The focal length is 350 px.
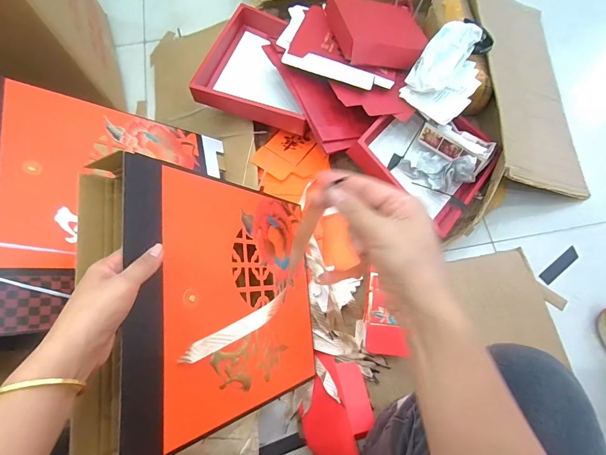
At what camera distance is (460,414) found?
260 mm

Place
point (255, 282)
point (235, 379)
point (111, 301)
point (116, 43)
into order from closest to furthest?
point (111, 301)
point (235, 379)
point (255, 282)
point (116, 43)

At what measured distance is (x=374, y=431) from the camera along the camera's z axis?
25.00 inches

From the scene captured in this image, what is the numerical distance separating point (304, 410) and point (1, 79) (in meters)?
0.799

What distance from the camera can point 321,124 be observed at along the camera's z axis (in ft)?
2.572

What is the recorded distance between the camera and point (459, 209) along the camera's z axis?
79.7 centimetres

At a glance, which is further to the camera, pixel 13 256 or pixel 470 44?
pixel 470 44

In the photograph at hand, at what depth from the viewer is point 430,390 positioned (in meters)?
0.271

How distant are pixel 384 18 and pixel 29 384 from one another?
95.3 cm

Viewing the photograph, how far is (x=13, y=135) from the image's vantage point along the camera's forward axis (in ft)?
1.886

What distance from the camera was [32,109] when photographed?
2.013 ft

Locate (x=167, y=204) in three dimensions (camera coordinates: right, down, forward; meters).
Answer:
(-0.172, -0.029, 0.450)

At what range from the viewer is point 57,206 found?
0.584 metres

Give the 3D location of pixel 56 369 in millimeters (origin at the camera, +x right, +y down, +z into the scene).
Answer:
(-206, 119, 297)

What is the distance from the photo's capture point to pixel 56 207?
583 mm

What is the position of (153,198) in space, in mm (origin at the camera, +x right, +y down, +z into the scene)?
(-183, -36, 433)

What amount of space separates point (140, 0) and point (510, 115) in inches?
45.51

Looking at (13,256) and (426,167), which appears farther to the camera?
(426,167)

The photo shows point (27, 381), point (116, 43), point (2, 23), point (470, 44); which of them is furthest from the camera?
point (116, 43)

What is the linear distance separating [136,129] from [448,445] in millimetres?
757

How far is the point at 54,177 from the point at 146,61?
24.17 inches

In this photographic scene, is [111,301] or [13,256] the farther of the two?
[13,256]

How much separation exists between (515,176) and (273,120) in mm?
552
